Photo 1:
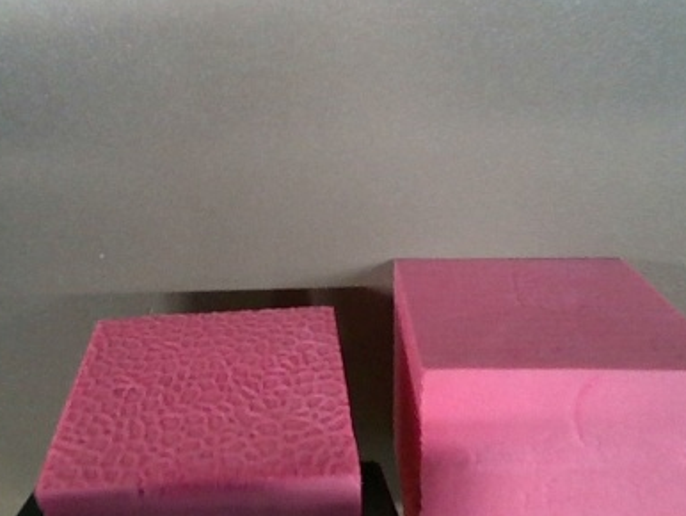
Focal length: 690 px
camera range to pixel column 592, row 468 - 14.6cm
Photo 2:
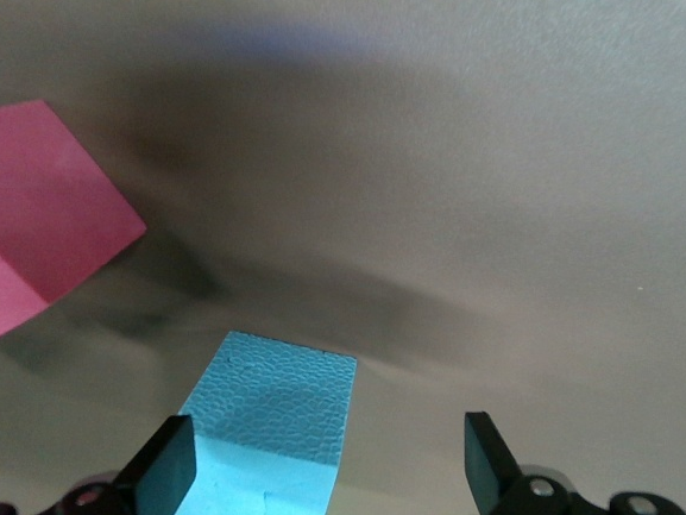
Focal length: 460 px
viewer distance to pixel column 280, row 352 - 20.0cm
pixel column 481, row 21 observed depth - 14.1cm
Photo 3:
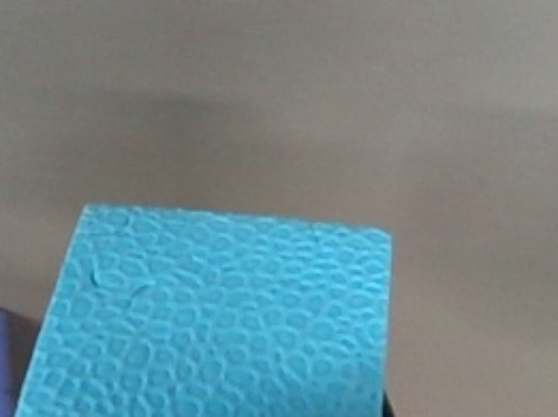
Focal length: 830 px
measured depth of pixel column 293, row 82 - 26.3cm
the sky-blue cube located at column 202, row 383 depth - 13.0cm
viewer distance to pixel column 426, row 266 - 28.5cm
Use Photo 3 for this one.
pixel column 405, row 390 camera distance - 31.1cm
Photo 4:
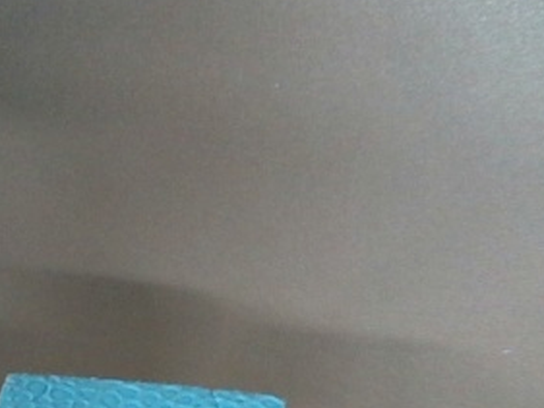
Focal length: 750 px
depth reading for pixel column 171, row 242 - 22.0cm
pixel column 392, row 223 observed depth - 21.5cm
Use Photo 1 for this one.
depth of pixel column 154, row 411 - 14.0cm
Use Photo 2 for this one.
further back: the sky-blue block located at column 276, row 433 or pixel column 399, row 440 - pixel column 399, row 440
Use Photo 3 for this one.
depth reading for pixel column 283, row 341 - 13.6cm
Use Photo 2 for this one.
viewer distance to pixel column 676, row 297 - 17.2cm
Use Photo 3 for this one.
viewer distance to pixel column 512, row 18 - 24.0cm
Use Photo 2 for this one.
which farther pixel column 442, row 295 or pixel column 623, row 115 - pixel column 442, row 295
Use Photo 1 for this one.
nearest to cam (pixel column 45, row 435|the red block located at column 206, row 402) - the red block located at column 206, row 402
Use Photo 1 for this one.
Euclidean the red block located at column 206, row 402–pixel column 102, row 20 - 10.0cm
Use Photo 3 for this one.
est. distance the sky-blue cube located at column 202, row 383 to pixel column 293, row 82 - 15.0cm
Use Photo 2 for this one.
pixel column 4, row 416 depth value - 25.2cm
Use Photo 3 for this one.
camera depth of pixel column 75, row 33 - 26.9cm
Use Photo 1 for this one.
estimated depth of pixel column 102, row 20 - 16.8cm
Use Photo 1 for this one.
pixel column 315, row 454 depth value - 13.1cm
